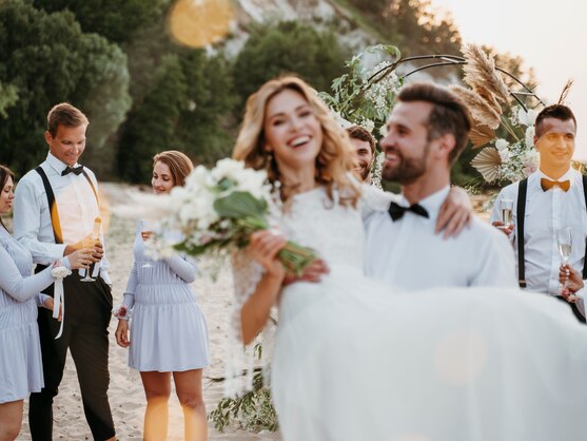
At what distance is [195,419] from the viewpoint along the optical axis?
17.0ft

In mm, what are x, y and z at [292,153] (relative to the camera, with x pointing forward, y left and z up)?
(2887, 4, 253)

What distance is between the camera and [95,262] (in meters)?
5.12

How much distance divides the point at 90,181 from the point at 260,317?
309 centimetres

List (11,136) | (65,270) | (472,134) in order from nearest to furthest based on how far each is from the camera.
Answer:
(65,270) < (472,134) < (11,136)

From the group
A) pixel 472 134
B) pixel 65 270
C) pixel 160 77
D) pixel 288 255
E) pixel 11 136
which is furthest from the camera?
pixel 160 77

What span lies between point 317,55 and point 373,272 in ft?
171

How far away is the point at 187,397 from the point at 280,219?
2691mm

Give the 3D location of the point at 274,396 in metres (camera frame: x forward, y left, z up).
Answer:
(2.77, 0.07, -0.63)

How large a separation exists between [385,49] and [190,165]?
2.18 m

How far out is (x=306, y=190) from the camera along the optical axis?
298 centimetres

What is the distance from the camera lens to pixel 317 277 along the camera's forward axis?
263 cm

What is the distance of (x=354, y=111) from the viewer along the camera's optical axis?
6699 mm

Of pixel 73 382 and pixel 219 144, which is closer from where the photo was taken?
pixel 73 382

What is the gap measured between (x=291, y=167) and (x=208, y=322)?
862 centimetres

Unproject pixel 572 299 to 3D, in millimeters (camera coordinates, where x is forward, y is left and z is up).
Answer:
(4226, -1552, -436)

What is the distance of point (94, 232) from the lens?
509 cm

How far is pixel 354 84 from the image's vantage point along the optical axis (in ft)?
21.9

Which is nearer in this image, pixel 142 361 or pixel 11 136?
pixel 142 361

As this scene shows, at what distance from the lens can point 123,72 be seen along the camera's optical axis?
1451 inches

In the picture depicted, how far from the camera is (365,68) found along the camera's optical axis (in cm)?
680

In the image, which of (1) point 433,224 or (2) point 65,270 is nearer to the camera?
(1) point 433,224

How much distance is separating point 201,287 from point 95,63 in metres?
23.2
